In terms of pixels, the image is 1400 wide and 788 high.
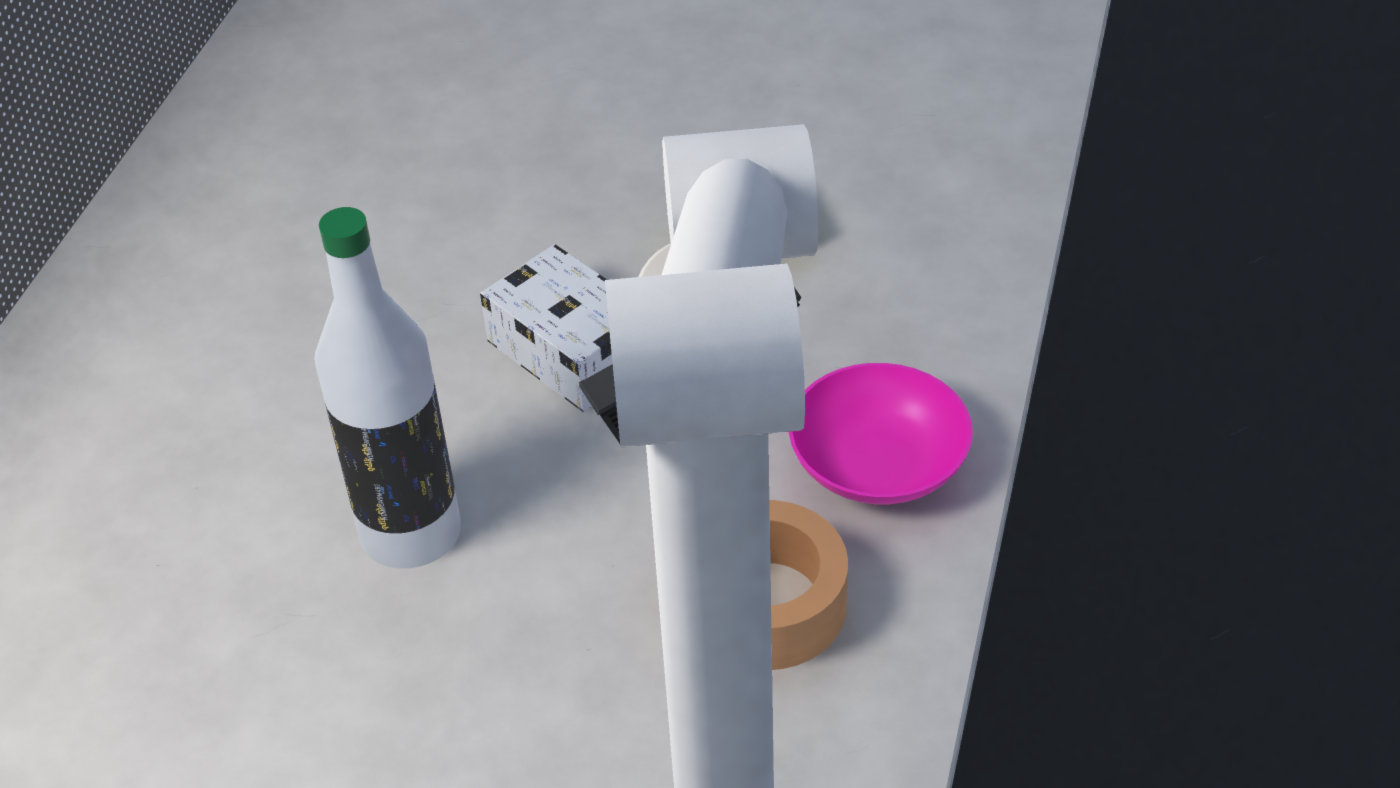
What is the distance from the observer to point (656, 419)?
642mm

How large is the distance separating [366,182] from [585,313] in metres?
0.32

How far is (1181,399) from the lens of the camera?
2.51 m

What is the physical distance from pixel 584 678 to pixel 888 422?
32.3 centimetres

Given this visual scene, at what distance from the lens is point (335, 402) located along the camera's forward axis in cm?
130.1

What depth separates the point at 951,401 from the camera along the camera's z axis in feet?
4.82

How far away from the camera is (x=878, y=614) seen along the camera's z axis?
1371 millimetres

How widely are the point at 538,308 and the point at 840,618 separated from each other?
1.181 feet

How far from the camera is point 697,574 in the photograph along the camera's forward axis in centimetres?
71.4

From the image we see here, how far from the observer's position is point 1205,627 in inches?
88.81

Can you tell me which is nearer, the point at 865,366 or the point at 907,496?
the point at 907,496

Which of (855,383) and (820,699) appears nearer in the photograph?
(820,699)

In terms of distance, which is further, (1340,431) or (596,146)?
(1340,431)

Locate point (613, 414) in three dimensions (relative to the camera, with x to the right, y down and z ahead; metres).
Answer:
(-0.045, 0.011, 1.019)

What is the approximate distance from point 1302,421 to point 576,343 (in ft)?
4.30

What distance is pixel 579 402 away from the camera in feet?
4.96

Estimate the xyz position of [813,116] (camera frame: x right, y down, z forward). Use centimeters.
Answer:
(10.4, -25.3, 176.7)
